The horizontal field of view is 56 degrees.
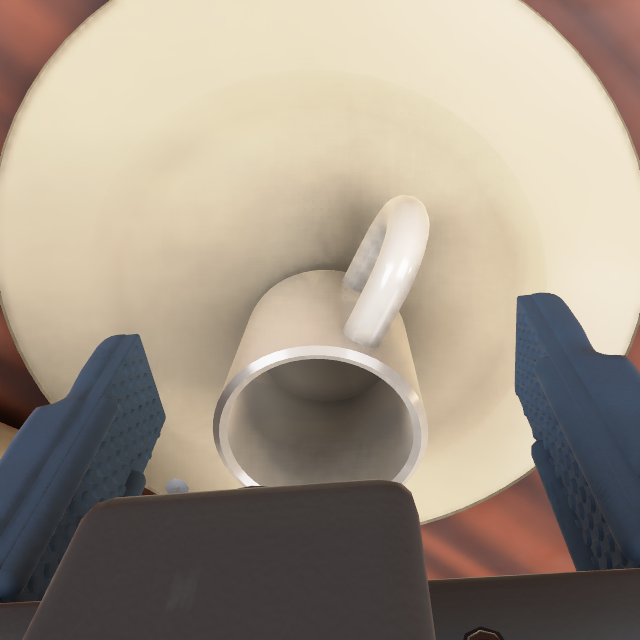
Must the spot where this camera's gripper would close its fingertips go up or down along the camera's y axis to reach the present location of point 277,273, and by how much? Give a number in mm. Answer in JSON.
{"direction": "up", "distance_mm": 26}

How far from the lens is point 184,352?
223 mm

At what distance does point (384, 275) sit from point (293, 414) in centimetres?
8.1

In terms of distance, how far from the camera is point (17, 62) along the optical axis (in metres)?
0.18

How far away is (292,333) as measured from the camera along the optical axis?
0.16m

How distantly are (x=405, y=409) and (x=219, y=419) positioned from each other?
5.6cm

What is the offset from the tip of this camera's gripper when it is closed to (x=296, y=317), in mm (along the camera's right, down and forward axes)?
(-9, -11, 13)

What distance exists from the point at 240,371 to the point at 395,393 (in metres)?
0.06

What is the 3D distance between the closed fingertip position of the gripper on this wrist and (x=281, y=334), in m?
0.02

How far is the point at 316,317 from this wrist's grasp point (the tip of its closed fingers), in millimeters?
16

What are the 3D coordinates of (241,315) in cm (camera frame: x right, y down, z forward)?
(-2.8, -0.2, 21.4)

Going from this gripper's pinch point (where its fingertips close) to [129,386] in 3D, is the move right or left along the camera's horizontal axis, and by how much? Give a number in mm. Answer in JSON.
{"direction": "left", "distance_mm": 48}

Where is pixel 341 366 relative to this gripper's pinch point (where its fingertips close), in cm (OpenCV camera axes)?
(0.5, 0.6, 5.8)

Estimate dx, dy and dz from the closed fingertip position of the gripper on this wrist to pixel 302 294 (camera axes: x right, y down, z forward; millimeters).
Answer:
(-8, -18, 26)

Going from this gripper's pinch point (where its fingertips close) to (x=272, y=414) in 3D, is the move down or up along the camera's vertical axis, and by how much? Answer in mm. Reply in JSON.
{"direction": "down", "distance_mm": 22}

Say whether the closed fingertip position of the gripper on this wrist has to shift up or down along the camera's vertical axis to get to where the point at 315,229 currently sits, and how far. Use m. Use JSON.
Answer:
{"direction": "up", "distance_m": 0.040}

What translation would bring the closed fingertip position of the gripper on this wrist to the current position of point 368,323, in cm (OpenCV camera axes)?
(1.0, -1.0, -0.2)

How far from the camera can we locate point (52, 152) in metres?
0.19

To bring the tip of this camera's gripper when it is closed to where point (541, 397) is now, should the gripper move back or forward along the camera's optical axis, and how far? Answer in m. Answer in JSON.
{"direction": "back", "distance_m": 0.028}

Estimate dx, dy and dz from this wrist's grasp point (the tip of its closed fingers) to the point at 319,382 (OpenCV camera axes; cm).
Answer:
(-0.3, 1.2, 6.1)
